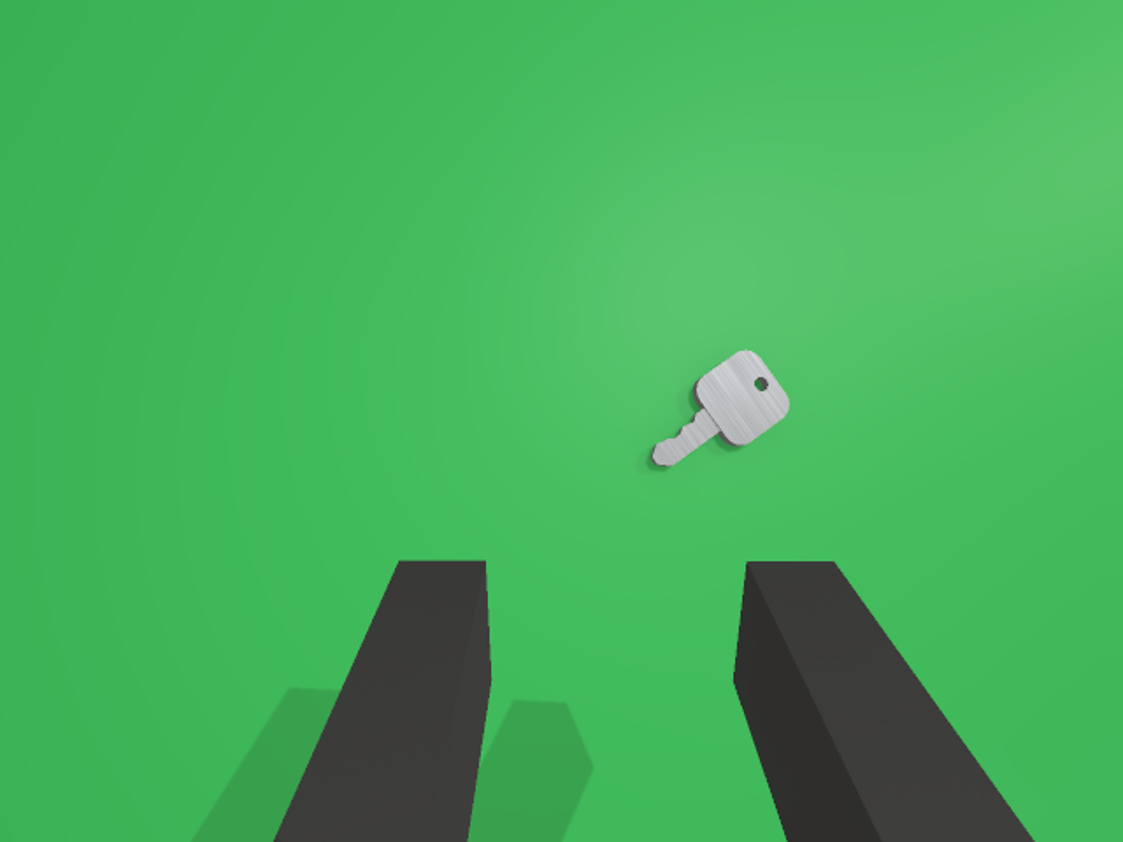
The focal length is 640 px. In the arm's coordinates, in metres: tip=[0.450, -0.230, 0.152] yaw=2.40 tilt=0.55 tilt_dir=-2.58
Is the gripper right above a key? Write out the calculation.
Key: at (729, 407)
Going straight down, the gripper lands at: (557, 588)
Offset right in the image ≈ 0.047 m
Offset up in the image ≈ 0.047 m
Image right, in the arm's axes = (cos(yaw), sin(yaw)) = (cos(2.40), sin(2.40)) = (-0.737, 0.675)
Image up, in the arm's axes = (-sin(yaw), cos(yaw)) = (-0.675, -0.737)
Move = offset right × image right + offset up × image up = 0.047 × (-0.737, 0.675) + 0.047 × (-0.675, -0.737) = (-0.066, -0.003) m
Goal = tip + move = (0.450, -0.230) + (-0.066, -0.003) = (0.384, -0.233) m
Distance to move = √((-0.066)² + (-0.003)²) = 0.066 m
Lined up (within 0.02 m)? 0.066 ≥ 0.02, so no
